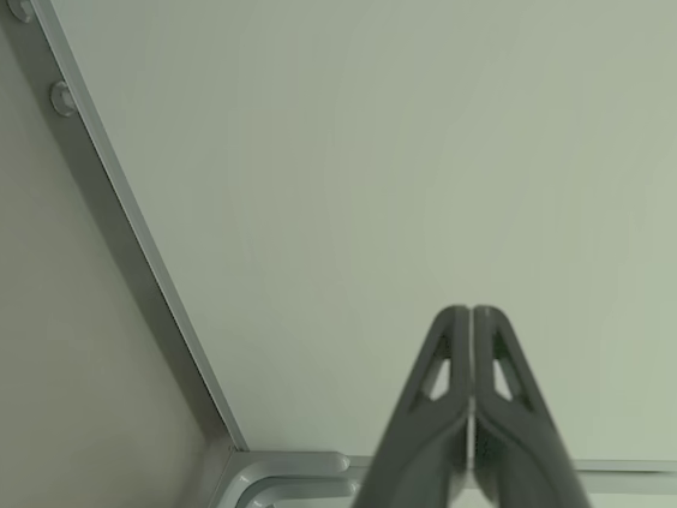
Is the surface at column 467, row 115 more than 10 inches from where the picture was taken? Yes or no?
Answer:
Yes.
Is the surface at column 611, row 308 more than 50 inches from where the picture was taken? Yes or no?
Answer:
No.
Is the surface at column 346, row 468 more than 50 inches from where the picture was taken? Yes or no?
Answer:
No.
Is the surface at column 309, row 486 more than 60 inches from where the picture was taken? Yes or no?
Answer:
No.
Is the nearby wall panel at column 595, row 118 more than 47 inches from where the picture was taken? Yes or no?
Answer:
No.
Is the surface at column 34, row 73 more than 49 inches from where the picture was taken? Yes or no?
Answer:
No.
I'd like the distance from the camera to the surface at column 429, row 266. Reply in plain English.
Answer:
26.6 inches from the camera.
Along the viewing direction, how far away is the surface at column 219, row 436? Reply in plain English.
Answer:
40.3 inches or so.
